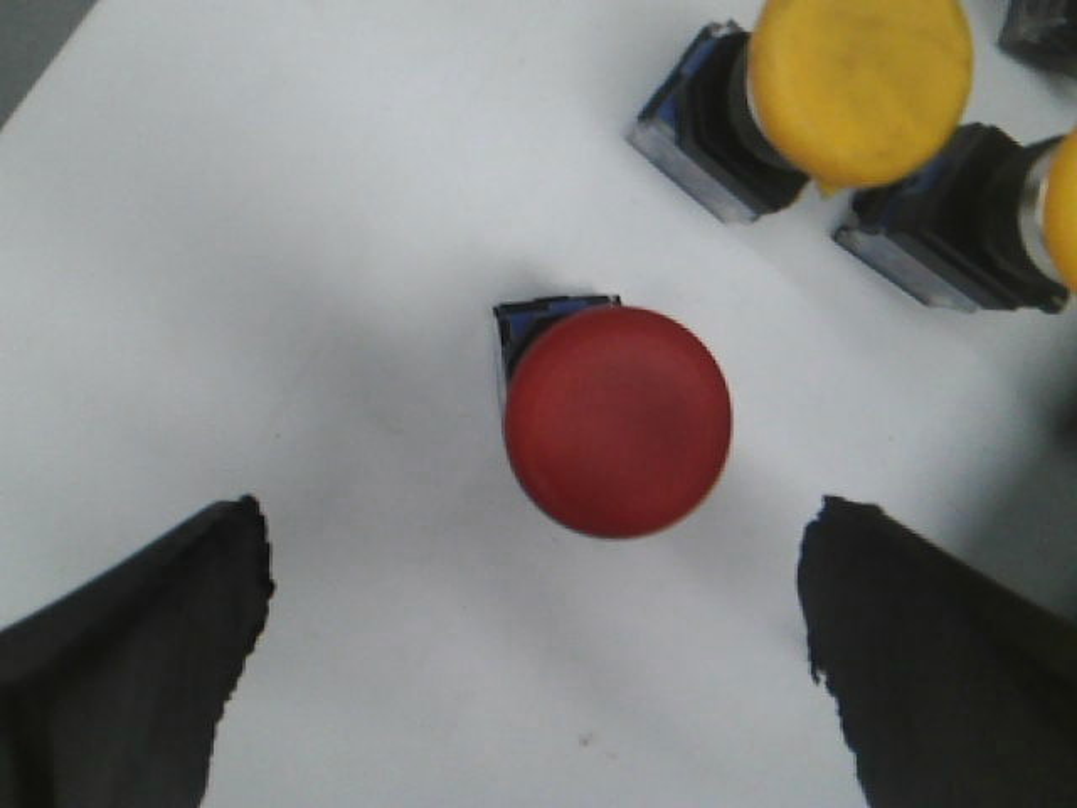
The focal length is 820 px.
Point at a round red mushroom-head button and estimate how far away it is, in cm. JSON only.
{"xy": [616, 419], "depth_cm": 13.4}
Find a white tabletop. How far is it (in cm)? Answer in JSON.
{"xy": [253, 253], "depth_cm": 19.5}
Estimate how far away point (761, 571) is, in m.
0.220
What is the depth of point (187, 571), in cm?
9.0
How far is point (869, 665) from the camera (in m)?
0.096
